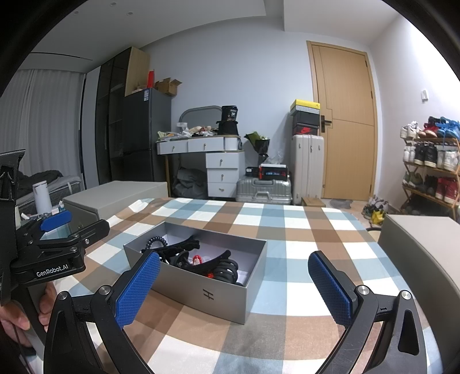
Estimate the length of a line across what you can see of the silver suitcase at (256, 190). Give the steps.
True size ≈ 46.3 cm
Opposite edges: (236, 189), (291, 192)
Size in pixels = √((291 − 236)² + (192 − 189)²) = 55 px
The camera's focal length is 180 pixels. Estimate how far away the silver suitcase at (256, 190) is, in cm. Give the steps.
Distance from the camera = focal length × true size ÷ size in pixels = 180 × 46.3 ÷ 55 = 151.5 cm
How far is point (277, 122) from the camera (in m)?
1.915
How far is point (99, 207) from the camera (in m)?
0.412
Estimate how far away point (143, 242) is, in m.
0.244
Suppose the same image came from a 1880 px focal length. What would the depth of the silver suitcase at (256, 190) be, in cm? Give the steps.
Distance from the camera = focal length × true size ÷ size in pixels = 1880 × 46.3 ÷ 55 = 1582.6 cm
